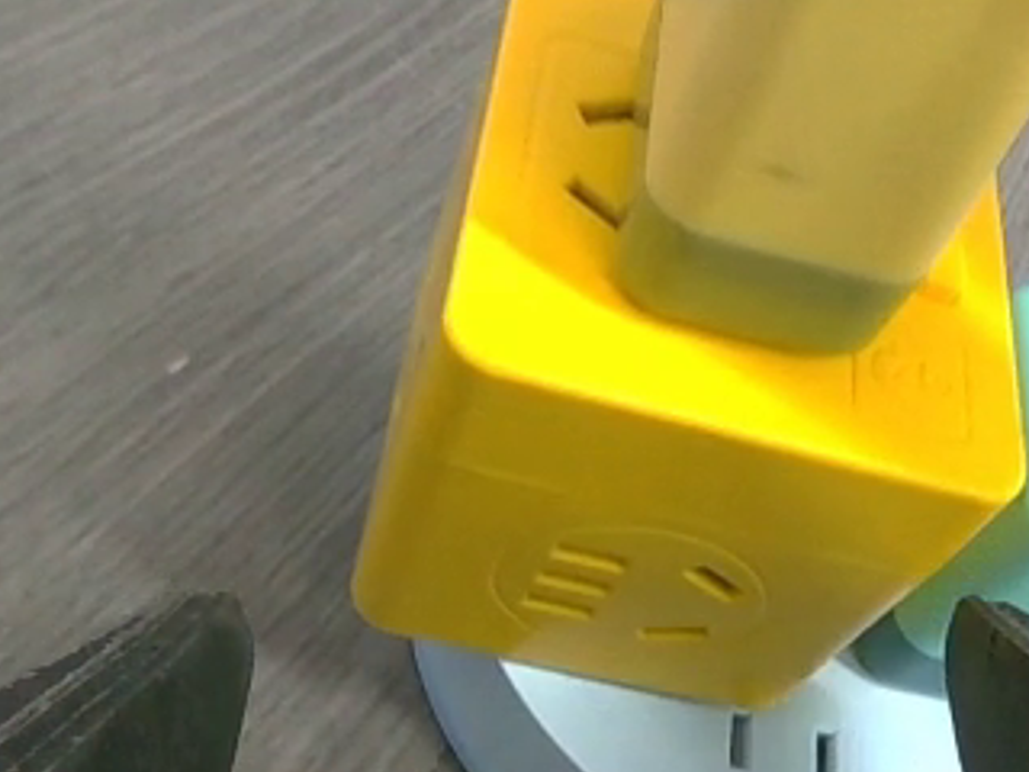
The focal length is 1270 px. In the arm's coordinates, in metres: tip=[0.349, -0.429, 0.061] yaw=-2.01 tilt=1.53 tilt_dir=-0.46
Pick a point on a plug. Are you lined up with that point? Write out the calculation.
Plug: pixel (625, 496)
Where the gripper would land if lowered straight down: (595, 634)
Gap right in the image ≈ -0.010 m (as if seen from straight overhead; perspective puts the point's pixel right of the landing spot)
Gap up in the image ≈ -0.005 m (as if seen from straight overhead; perspective puts the point's pixel above the landing spot)
Image right, in the arm's axes = (cos(yaw), sin(yaw)) = (cos(-2.01), sin(-2.01)) = (-0.425, -0.905)
Image up, in the arm's axes = (-sin(yaw), cos(yaw)) = (0.905, -0.425)
Move = gap right * image right + gap up * image up = -0.010 * (-0.425, -0.905) + (-0.005) * (0.905, -0.425) = (0.000, 0.011) m
Target = tip + move = (0.349, -0.429) + (0.000, 0.011) = (0.349, -0.418) m
Distance to move = sqrt(0.000^2 + 0.011^2) = 0.011 m
Lined up (within 0.02 m)? 0.011 < 0.02, so yes
